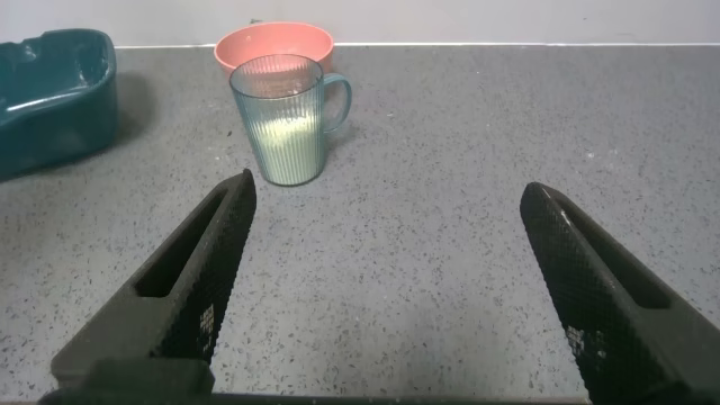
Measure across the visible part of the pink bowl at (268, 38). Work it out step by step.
Actual span ≈ 14.8 cm
Edges: (215, 50), (332, 46)
Span in pixels = sqrt((332 - 215)^2 + (50 - 46)^2) = 117 px
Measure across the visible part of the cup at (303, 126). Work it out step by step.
Actual span ≈ 12.3 cm
Edges: (279, 54), (319, 172)
Span in pixels = sqrt((319 - 279)^2 + (172 - 54)^2) = 125 px
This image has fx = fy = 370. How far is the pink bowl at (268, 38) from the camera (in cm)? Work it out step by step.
Distance from the camera = focal length * actual span / span in pixels = 370 * 14.8 / 117 = 46.8 cm
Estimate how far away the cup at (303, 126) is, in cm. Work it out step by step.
Distance from the camera = focal length * actual span / span in pixels = 370 * 12.3 / 125 = 36.4 cm
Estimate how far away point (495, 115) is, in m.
0.48
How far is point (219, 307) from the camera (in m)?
0.09
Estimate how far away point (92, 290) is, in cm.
30.3
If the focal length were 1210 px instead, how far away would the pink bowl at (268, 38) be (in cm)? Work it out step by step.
Distance from the camera = focal length * actual span / span in pixels = 1210 * 14.8 / 117 = 153.1 cm
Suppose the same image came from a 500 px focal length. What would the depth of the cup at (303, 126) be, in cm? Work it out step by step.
Distance from the camera = focal length * actual span / span in pixels = 500 * 12.3 / 125 = 49.2 cm
